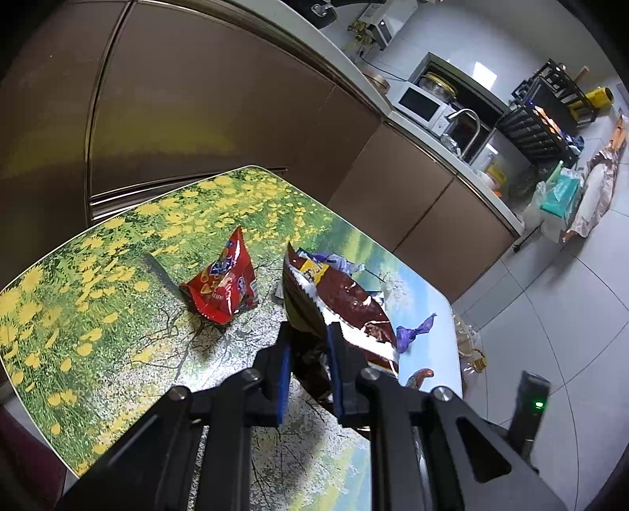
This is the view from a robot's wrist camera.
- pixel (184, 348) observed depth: 18 centimetres
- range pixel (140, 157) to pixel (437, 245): 123 centimetres
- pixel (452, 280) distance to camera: 113 centimetres
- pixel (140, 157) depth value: 29 centimetres
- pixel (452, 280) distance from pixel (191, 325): 127 centimetres
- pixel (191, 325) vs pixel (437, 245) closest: pixel (191, 325)
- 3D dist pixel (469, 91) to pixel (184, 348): 220 centimetres
